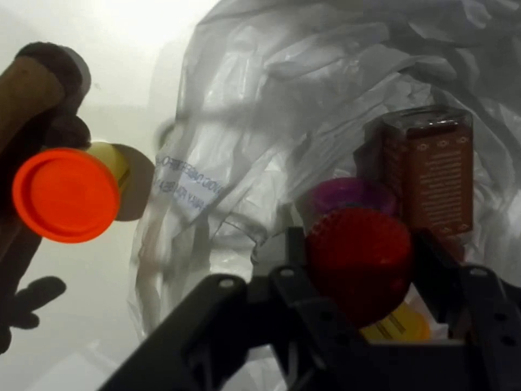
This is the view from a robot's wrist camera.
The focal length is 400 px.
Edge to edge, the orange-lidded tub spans 53 mm.
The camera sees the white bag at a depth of 237 mm.
